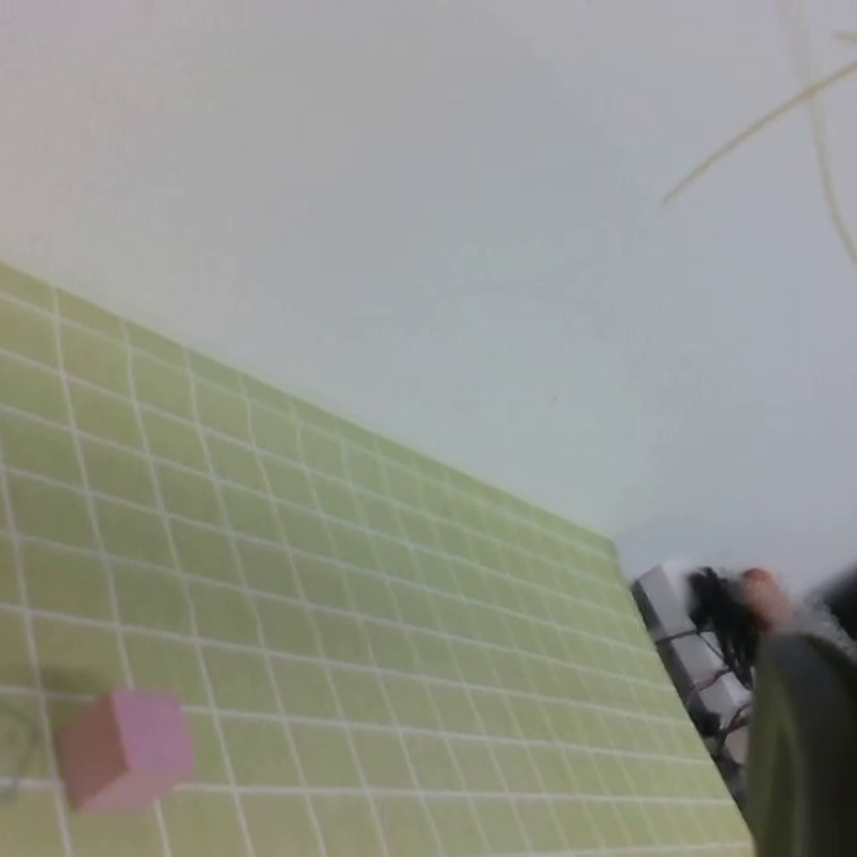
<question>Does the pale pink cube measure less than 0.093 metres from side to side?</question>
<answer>Yes</answer>
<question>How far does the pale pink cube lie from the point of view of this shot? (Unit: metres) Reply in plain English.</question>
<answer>From the lens, the pale pink cube is about 0.447 metres away.</answer>
